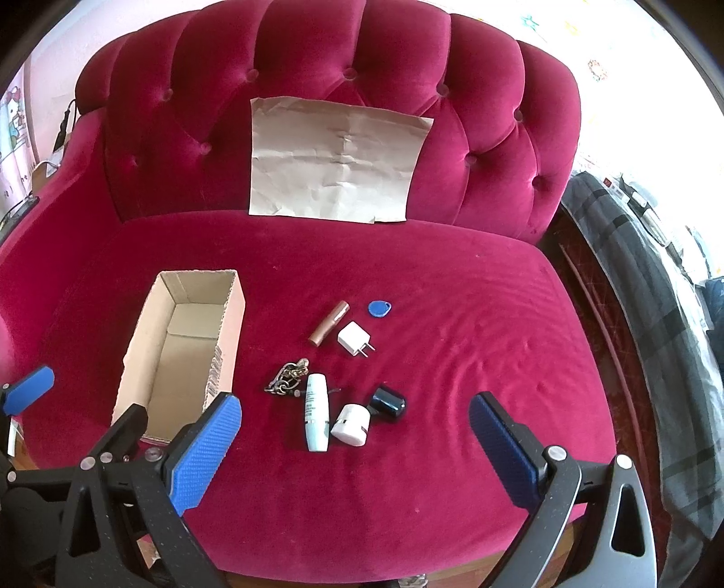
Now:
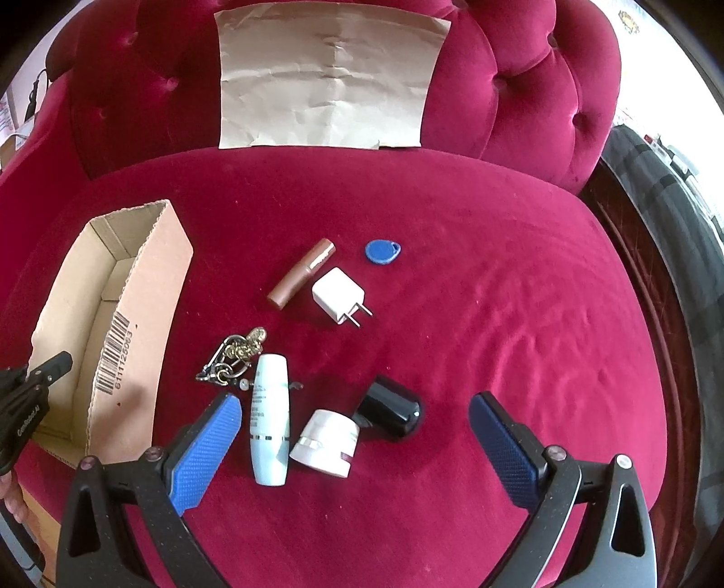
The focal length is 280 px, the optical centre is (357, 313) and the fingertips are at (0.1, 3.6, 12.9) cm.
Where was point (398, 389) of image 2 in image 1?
[392, 392]
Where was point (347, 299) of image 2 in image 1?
[360, 340]
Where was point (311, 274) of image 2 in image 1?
[335, 324]
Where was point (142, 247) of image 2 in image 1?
[226, 304]
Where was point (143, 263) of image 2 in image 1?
[227, 314]
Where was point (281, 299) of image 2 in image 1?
[317, 340]
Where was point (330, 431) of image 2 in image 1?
[355, 414]
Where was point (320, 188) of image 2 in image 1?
[335, 258]
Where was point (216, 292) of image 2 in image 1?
[270, 334]
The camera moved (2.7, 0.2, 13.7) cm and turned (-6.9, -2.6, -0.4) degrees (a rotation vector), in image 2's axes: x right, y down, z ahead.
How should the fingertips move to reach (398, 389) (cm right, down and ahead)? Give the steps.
Same point in image 1: (392, 392)
Lens distortion: too large to triangulate
Depth ≈ 17.1 cm
Right of the camera ≈ 2.5 cm
Down from the camera ≈ 4.8 cm
From the fingertips = (right, down, depth) − fingertips = (2.5, 4.8, 17.1) − (0.1, 3.6, 12.9) = (2.4, 1.2, 4.2) cm
Between the fingers? no
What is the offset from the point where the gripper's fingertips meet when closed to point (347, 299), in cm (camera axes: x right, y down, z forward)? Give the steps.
Same point in image 1: (360, 340)
Lens distortion: small
With the camera's turn undone = (360, 340) rotated by (6.9, 2.6, 0.4) degrees = (373, 306)
Disparity in x = 373 − 347 = 26 px
Pixels from centre = 373 − 357 = 16 px
Depth = (focal length × move right − pixels from centre × move ahead) / disparity = (280 × 2.7 − 16 × 13.7) / 26 = (756 − 219.2) / 26 = 536.8 / 26 = 20.6 cm
Right of the camera = (x − centre x) × depth / focal length = (347 − 357) × 20.6 / 280 = -0.7 cm
Down from the camera = (y − centre y) × depth / focal length = (299 − 313) × 20.6 / 280 = -1.0 cm
From the fingertips = (right, down, depth) − fingertips = (-0.7, -1.0, 20.6) − (0.1, 3.6, 12.9) = (-0.8, -4.6, 7.7) cm
Between the fingers? no
